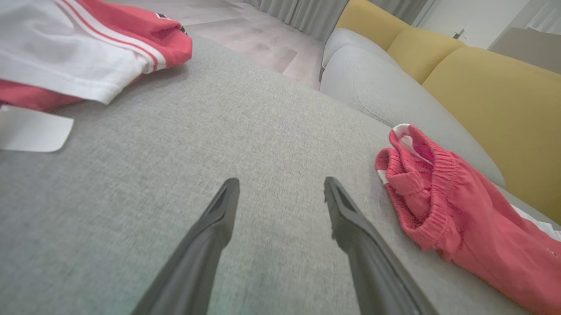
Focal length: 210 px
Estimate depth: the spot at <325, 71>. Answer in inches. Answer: 51 inches
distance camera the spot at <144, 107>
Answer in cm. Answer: 17 centimetres
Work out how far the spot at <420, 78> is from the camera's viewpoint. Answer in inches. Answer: 58 inches
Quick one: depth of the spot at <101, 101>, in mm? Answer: 142 millimetres
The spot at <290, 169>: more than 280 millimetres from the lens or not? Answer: no
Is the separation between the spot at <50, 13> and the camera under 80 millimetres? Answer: no
